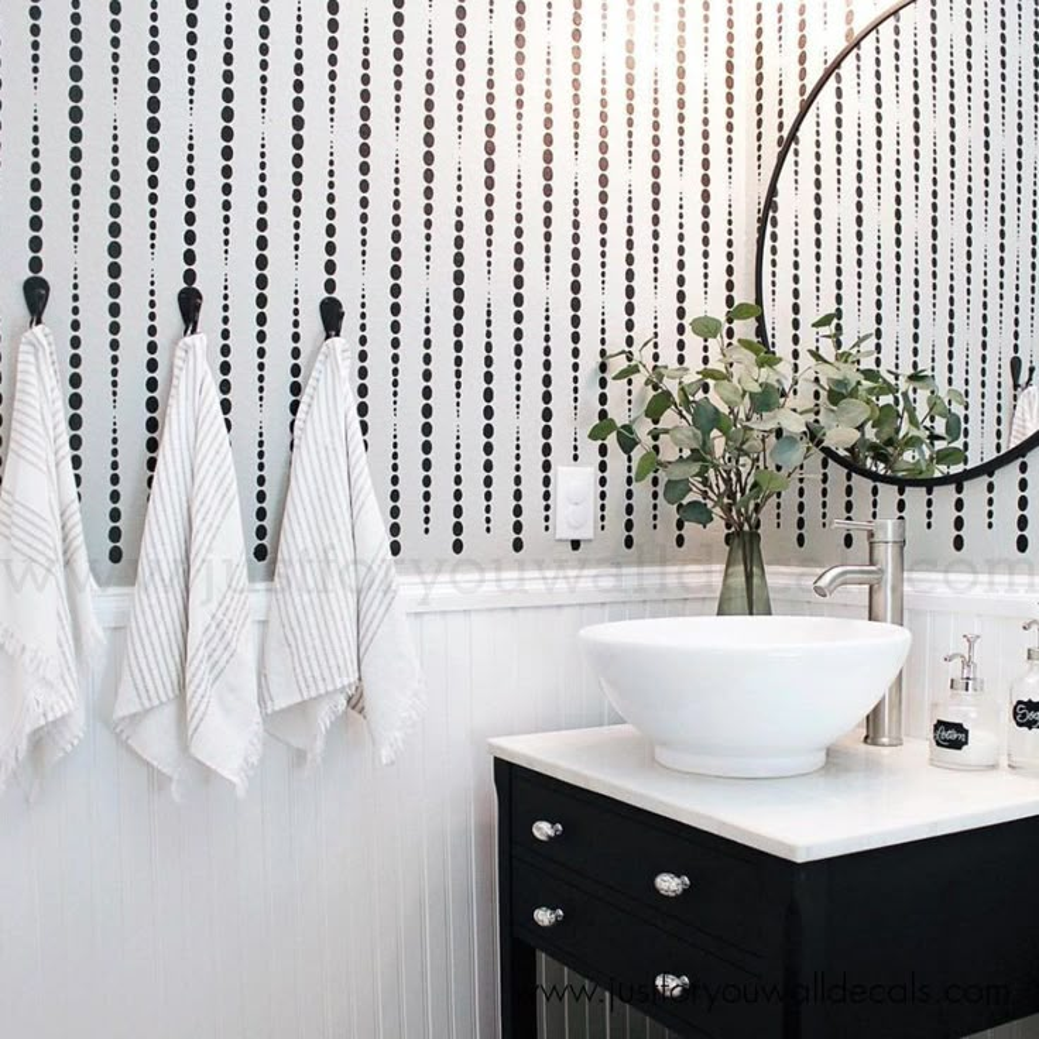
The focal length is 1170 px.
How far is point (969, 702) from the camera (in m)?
1.391
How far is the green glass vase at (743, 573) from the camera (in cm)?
167.5
